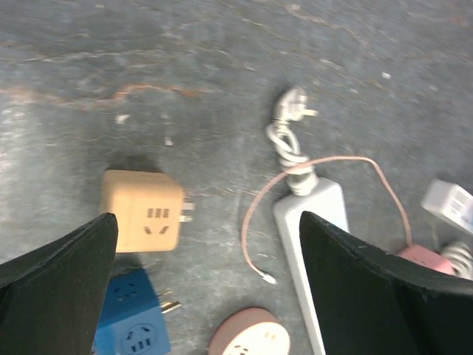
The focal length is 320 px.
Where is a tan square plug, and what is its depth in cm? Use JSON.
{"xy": [142, 195], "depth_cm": 24.2}
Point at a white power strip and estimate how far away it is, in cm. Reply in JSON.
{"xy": [322, 203], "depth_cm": 35.8}
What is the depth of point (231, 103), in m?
0.32
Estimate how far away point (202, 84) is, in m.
0.30
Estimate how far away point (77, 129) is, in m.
0.26
